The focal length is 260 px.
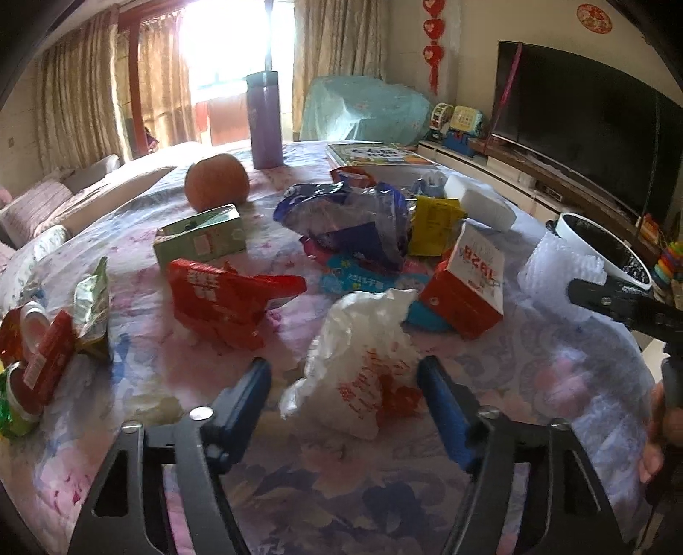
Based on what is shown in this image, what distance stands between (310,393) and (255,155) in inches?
18.71

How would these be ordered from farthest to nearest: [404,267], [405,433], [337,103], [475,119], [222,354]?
[337,103] > [475,119] > [404,267] > [222,354] > [405,433]

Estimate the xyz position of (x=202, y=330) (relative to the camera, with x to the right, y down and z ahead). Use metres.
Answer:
(-0.098, 0.028, 0.165)

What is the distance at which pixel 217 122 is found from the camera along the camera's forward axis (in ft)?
8.337

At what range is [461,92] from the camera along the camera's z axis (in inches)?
54.11

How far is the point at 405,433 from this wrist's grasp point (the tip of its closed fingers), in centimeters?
5.8

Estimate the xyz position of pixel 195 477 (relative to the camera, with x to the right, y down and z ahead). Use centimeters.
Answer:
(-3.8, 4.8, 4.7)

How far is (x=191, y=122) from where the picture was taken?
7.621 feet

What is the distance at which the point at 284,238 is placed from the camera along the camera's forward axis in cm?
27.4

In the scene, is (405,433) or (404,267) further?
(404,267)

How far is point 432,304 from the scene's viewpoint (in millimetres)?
178

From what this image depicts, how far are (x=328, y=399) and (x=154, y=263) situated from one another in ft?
0.874

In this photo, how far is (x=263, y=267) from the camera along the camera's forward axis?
237 millimetres

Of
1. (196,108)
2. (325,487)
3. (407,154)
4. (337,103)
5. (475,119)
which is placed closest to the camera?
(325,487)

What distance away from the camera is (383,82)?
1.745 m

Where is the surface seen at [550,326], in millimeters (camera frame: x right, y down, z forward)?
(195, 34, 191)

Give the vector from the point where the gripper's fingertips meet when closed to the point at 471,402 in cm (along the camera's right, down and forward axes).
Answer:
(4.5, 0.5, -5.0)

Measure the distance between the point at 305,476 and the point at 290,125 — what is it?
262.6cm

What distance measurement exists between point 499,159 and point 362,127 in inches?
35.42

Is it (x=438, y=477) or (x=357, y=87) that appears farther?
(x=357, y=87)

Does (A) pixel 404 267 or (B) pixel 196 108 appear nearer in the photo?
(A) pixel 404 267

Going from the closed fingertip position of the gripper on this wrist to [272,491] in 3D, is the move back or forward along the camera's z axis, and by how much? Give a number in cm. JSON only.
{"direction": "back", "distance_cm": 2.5}

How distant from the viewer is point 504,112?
109.5cm

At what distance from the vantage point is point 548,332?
186 millimetres

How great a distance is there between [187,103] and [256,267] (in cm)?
339.2

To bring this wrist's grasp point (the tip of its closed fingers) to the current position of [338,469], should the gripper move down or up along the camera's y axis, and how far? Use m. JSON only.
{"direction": "down", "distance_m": 0.060}

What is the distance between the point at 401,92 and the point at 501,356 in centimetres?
213.1
